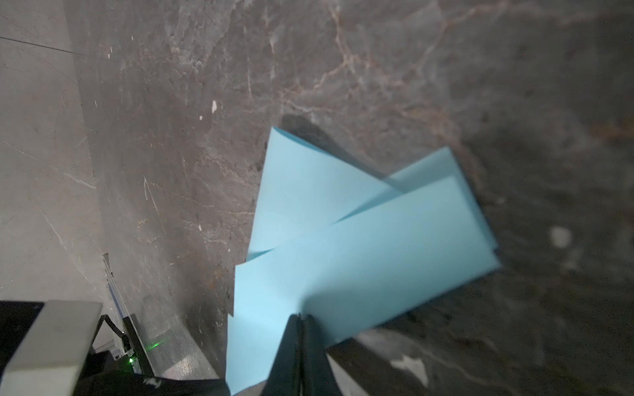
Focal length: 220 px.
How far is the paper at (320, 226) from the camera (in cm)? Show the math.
Actual size ≈ 7.6 cm
Endpoints: (273, 128), (368, 327)
Size in pixels = sqrt((368 - 273)^2 + (327 - 128)^2) = 221 px
Depth = focal length * actual size / size in pixels = 220 * 7.6 / 221 = 7.6 cm
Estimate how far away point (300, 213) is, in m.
0.087
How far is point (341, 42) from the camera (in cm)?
6.6
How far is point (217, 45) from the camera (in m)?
0.106
